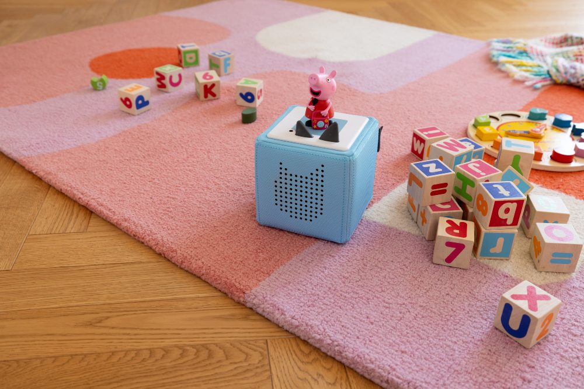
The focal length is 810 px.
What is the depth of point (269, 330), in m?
0.786
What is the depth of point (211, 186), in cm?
99.3
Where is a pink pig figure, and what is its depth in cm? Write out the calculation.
Position in the image: (320, 99)
Opposite edges: (317, 129), (323, 66)
Apparent size = √((323 − 317)² + (129 − 66)²) = 63 px
Physical size ≈ 6.8 cm
Distance from the camera = focal length × physical size ÷ apparent size = 810 × 6.8 ÷ 63 = 87.4 cm
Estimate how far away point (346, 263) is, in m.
0.859
